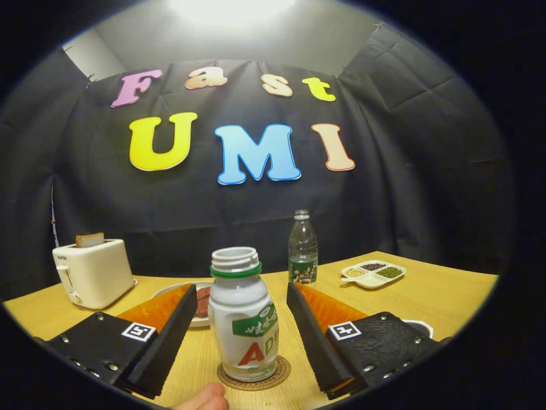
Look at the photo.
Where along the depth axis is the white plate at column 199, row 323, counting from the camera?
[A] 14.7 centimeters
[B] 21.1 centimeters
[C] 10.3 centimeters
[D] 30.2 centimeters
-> [B] 21.1 centimeters
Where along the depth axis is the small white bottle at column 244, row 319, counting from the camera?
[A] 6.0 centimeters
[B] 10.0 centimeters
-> [B] 10.0 centimeters
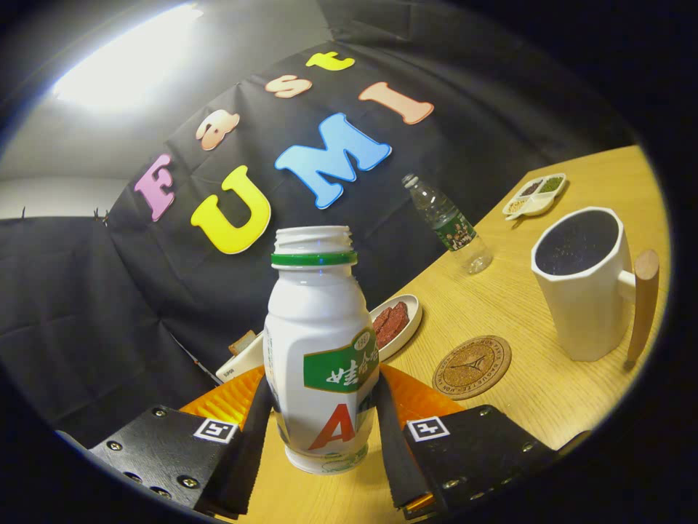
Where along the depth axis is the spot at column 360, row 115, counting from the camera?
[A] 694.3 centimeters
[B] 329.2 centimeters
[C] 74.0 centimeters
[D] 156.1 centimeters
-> [C] 74.0 centimeters
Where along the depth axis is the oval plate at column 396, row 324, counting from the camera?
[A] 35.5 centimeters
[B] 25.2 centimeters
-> [A] 35.5 centimeters
